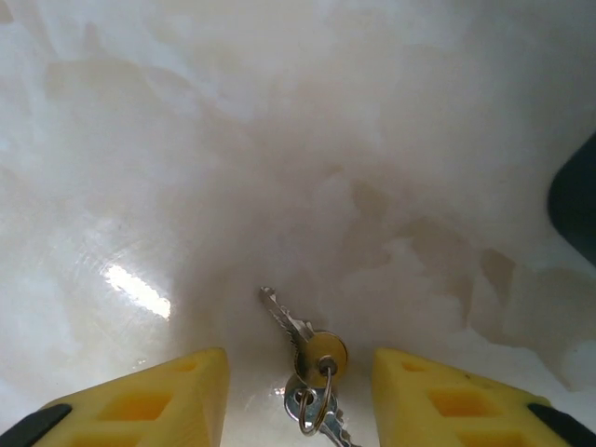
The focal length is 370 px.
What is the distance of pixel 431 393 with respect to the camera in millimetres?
70

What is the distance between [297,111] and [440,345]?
0.224ft

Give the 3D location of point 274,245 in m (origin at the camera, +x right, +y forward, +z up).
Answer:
(-0.006, 0.090, -0.004)

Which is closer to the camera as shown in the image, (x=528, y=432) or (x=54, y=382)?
(x=528, y=432)

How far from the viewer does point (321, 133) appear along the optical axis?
3.33 inches

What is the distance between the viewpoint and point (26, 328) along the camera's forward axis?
9.4 centimetres

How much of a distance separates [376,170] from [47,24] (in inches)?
3.20

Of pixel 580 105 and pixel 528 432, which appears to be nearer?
pixel 528 432

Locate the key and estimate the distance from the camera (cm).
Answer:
(291,323), 9.3 cm

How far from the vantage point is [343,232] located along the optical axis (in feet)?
0.291

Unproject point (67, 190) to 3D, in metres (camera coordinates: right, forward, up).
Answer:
(-0.056, 0.088, 0.009)

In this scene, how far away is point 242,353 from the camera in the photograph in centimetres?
9.5

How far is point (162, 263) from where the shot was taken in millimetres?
91

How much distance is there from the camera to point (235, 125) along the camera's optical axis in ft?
0.277

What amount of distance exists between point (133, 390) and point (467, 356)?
7.9 cm

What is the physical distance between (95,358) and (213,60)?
0.081m

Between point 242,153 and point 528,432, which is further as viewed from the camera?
point 242,153

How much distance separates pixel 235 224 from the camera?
0.291 ft
